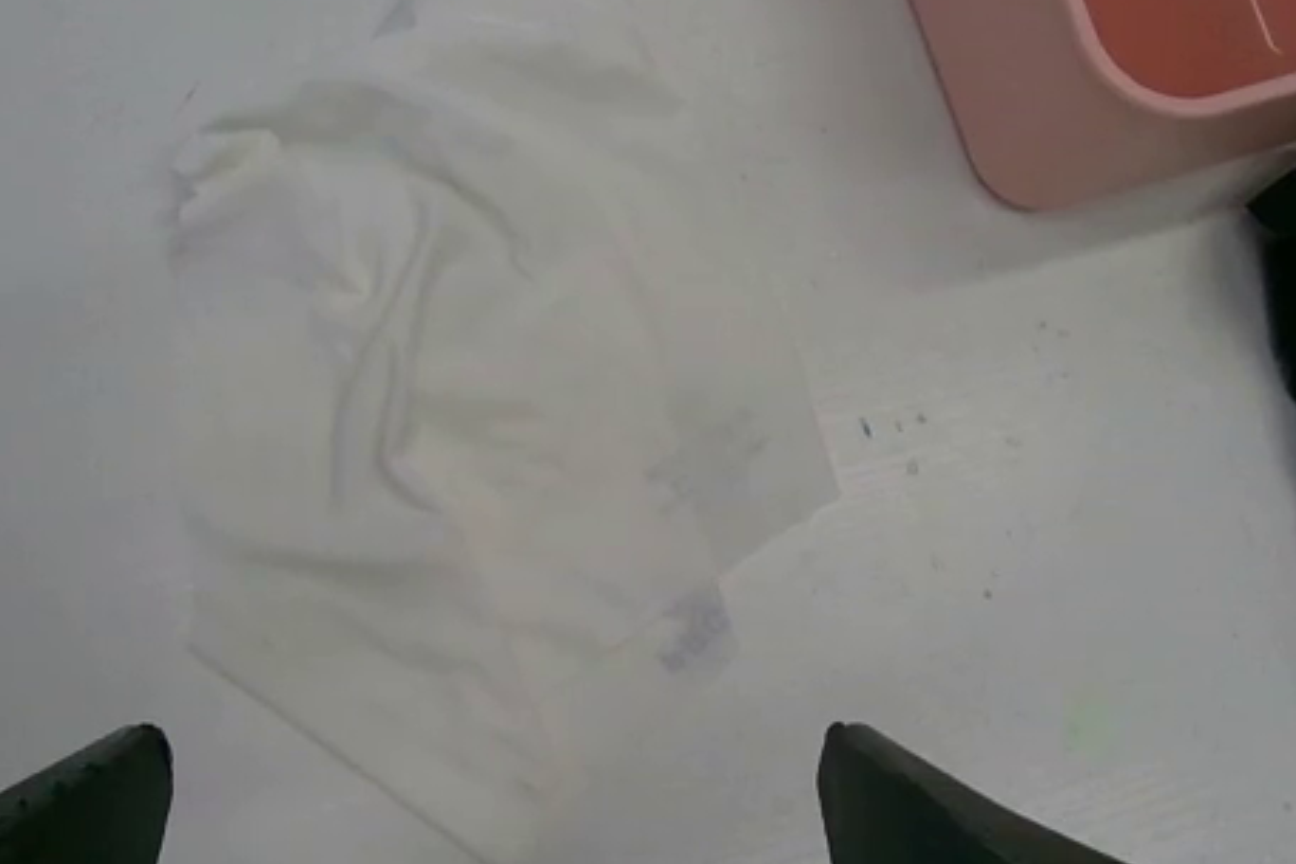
Tell me if the thin pale sheet would slide into a 9.7 cm opening without touching the sides.
Answer: No
The pink tray at x=1138, y=21 from the thin pale sheet at x=498, y=410, distance in centimetres?
Answer: ~24.3 cm
